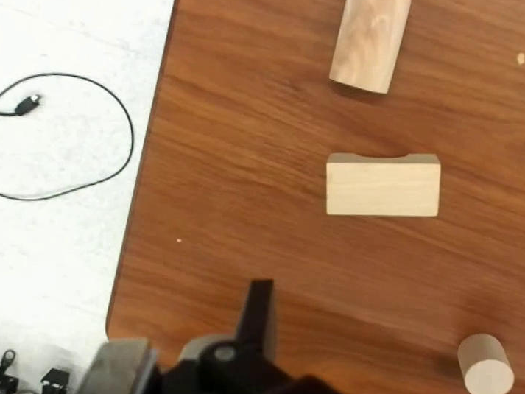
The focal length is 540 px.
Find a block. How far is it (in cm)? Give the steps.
Position in the image: (377, 7)
Edges: (340, 26), (400, 41)
Span in the image = sqrt((400 - 340)^2 + (41 - 26)^2) = 62 px
Real span: about 3.1 cm
Distance from the camera = focal length * real span / span in the image = 540 * 3.1 / 62 = 27.0 cm
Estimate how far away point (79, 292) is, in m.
1.353
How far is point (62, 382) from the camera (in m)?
1.448
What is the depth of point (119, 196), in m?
1.245
